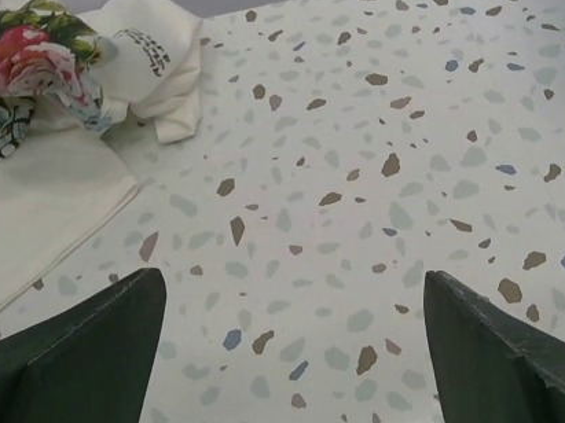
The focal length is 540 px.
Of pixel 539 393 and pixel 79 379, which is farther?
pixel 79 379

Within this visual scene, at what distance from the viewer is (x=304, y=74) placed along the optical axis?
0.516 meters

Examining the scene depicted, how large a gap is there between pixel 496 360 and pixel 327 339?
0.289 m

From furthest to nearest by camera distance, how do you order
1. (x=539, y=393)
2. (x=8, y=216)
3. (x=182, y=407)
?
(x=8, y=216), (x=182, y=407), (x=539, y=393)

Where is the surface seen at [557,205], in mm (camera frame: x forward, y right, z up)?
(389, 208, 5)

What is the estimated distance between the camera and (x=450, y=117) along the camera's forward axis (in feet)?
1.489

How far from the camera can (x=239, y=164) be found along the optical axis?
1.546 ft

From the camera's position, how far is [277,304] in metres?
0.393

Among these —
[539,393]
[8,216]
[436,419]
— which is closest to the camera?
[539,393]

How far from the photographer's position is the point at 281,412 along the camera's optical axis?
35.2 cm

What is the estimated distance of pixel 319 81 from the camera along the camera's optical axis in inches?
19.99

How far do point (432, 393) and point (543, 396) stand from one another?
0.287m

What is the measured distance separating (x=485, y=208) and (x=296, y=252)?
149 millimetres

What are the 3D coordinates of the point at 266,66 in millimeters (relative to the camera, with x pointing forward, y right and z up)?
(534, -16, 145)

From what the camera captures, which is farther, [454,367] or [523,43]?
[523,43]

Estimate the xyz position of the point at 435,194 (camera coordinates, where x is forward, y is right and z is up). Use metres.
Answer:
(0.416, 0.121, 0.014)

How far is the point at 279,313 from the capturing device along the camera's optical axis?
0.389 meters

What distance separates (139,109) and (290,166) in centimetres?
15.2

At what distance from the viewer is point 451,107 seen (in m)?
0.460

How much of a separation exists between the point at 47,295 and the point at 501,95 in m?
0.414

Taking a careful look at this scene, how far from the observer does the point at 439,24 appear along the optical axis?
520mm

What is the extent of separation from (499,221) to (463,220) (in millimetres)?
26

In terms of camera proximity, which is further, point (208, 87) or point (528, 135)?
point (208, 87)
